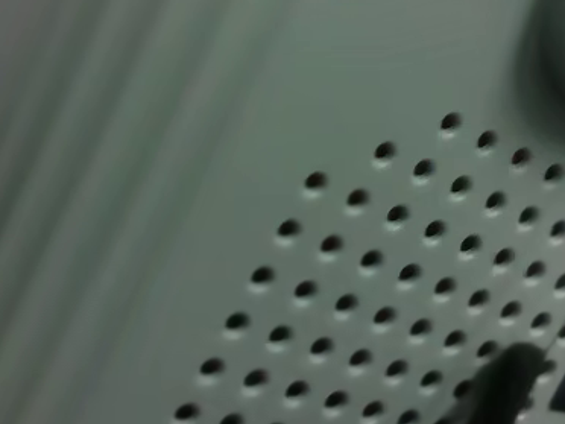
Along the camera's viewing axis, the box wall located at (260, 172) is 16 centimeters out.
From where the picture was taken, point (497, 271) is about 20 centimeters away.
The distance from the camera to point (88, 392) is 17 centimeters.
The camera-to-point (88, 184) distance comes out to 16 centimeters.
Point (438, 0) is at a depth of 16 centimeters.
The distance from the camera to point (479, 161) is 18 centimeters.
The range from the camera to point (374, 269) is 18 centimeters.
